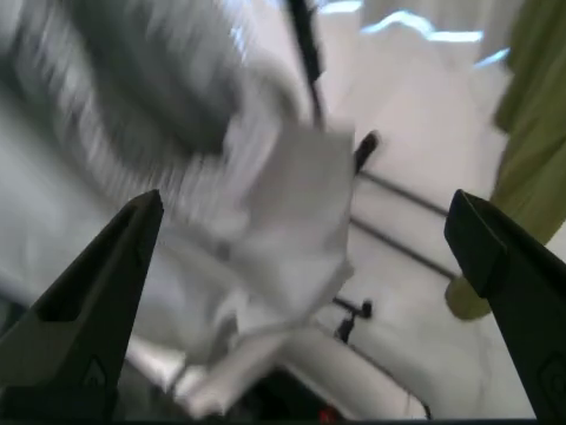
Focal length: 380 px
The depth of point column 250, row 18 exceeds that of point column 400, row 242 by fifty-one centimetres.
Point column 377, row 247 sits one hundred four centimetres from the camera.
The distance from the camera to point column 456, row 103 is one hundred seventeen centimetres.
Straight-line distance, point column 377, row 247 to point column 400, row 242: six centimetres.
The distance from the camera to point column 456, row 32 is one hundred twenty-three centimetres.
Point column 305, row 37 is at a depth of sixty-five centimetres.
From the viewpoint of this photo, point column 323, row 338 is seventy-four centimetres away.
